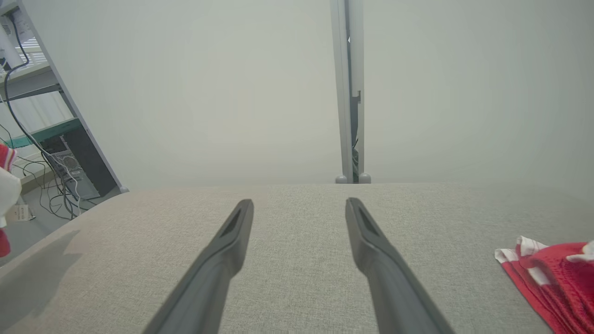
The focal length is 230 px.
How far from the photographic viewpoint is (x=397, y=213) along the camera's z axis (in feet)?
1.179

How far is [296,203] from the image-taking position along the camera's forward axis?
424 millimetres

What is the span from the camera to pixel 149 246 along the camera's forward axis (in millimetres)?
371

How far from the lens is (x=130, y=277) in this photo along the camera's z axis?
318 millimetres

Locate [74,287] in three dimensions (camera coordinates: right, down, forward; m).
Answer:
(-0.322, 0.175, 0.317)

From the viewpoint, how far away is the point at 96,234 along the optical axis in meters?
0.433

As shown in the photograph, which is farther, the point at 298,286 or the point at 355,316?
the point at 298,286

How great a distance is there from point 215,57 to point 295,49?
239 mm

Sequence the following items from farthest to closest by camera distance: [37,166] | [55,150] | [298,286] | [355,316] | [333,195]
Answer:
1. [37,166]
2. [55,150]
3. [333,195]
4. [298,286]
5. [355,316]

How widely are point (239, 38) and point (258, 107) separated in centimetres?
19.5

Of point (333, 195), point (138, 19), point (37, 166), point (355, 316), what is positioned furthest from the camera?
point (37, 166)

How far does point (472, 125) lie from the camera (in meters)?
0.609

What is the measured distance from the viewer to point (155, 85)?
0.738 metres

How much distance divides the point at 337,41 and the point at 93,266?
68.9 centimetres

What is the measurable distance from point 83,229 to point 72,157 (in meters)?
1.171

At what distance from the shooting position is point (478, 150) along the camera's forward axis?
24.91 inches

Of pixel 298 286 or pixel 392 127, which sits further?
pixel 392 127

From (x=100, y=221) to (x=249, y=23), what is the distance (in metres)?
0.599

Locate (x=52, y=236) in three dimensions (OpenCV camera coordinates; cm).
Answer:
(-52.6, 15.0, 47.2)

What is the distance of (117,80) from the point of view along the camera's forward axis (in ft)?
2.457

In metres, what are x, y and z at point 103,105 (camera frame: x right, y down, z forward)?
(-0.686, -0.221, 0.801)

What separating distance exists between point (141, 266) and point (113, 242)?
4.51 inches

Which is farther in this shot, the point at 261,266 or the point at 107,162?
the point at 107,162
